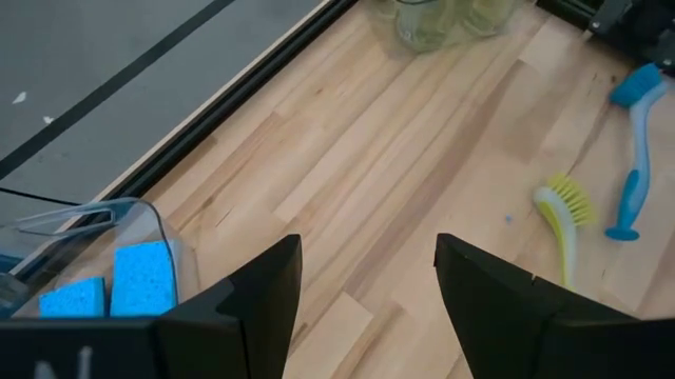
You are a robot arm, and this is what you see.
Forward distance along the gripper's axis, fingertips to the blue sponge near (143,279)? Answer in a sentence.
Along where the gripper points, the separation between its tips and the blue sponge near (143,279) is 19.9 centimetres.
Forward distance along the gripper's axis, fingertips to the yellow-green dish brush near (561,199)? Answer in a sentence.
Along where the gripper points, the separation between its tips and the yellow-green dish brush near (561,199) is 26.4 centimetres.
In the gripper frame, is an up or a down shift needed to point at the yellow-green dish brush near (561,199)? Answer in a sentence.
In the end effector's frame, pointing straight at the yellow-green dish brush near (561,199) requires the gripper to move down.
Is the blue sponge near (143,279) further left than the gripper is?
yes
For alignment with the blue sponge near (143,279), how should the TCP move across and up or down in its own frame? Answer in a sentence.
In the gripper frame, pointing the fingers straight at the blue sponge near (143,279) calls for a shift of 21.2 centimetres left and 14.7 centimetres down.
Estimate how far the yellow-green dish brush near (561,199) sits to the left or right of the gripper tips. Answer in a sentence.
Compared with the fingertips, the yellow-green dish brush near (561,199) sits off to the side by 24.1 centimetres right.
